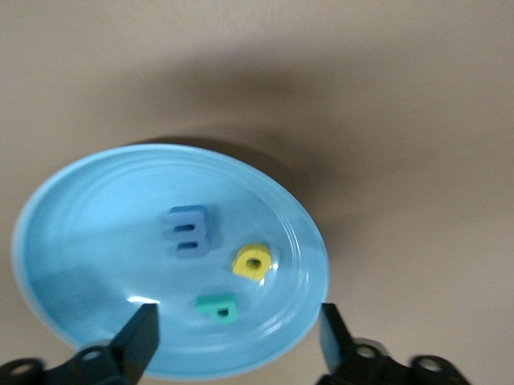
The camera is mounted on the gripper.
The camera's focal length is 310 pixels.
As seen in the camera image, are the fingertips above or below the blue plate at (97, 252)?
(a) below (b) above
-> a
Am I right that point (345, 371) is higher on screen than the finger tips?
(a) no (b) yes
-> a
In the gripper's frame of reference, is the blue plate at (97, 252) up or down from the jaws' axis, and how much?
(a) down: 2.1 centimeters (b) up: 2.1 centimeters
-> b
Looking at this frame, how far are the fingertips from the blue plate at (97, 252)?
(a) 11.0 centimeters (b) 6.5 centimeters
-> a
